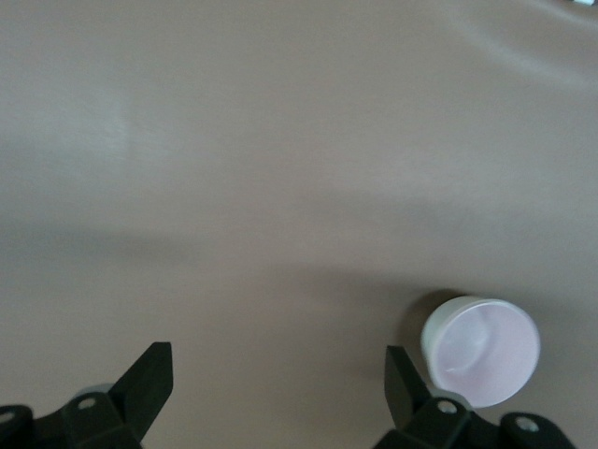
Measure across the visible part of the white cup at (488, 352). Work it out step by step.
Physical size ≈ 13.4 cm
Opposite edges: (428, 320), (530, 375)
Size in pixels = sqrt((530 - 428)^2 + (375 - 320)^2) = 116 px
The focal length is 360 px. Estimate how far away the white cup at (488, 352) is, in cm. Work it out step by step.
Distance = focal length * physical size / size in pixels = 360 * 13.4 / 116 = 41.6 cm
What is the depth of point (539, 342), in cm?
43.3
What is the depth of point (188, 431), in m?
0.40
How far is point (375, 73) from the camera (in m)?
0.38
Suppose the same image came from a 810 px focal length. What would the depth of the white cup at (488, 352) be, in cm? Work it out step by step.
Distance = focal length * physical size / size in pixels = 810 * 13.4 / 116 = 93.6 cm
